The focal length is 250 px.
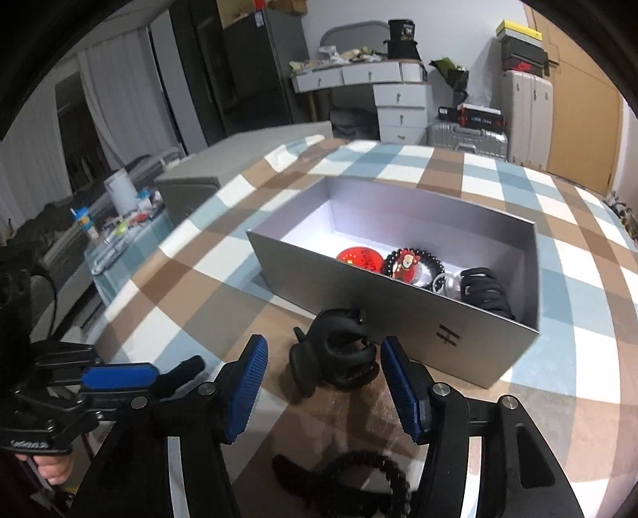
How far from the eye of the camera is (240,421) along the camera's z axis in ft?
0.233

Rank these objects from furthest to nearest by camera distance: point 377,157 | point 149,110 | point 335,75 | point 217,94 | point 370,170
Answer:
point 149,110, point 217,94, point 335,75, point 377,157, point 370,170

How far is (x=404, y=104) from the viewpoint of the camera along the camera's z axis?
1204 mm

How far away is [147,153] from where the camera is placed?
221.7 cm

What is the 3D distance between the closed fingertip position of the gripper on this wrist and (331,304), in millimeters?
33

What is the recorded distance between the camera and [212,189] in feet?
1.249

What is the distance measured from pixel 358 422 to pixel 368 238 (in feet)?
0.520

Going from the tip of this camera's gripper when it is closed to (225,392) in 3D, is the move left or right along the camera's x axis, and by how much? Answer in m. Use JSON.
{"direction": "left", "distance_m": 0.035}

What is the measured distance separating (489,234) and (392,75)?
1.540 metres

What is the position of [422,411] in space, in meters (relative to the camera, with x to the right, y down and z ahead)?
(0.031, 0.043, 0.066)

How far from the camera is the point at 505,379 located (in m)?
0.115

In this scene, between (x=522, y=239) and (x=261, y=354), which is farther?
(x=522, y=239)

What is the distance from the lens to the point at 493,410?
0.204 feet

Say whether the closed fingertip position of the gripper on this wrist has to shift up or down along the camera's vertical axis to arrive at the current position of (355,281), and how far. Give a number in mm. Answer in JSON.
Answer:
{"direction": "up", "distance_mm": 34}

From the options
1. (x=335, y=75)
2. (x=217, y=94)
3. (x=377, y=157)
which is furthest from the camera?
(x=217, y=94)

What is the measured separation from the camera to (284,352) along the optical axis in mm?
162

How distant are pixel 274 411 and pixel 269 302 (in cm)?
9.1

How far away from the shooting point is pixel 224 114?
1.926 metres

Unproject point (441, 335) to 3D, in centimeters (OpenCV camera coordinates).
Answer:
(5.7, 2.9, 11.0)

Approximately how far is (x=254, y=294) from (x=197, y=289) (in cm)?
7.1

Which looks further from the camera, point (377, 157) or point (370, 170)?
point (377, 157)

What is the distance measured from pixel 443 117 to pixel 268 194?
1.298 m

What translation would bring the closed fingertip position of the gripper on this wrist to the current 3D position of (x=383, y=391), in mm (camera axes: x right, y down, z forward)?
(33, 31, 2)

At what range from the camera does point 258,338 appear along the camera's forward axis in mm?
107

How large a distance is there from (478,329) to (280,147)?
47.1 centimetres

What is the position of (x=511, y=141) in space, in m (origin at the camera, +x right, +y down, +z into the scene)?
(1.076, -0.781, 0.953)

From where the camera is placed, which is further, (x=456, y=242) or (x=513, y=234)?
(x=456, y=242)
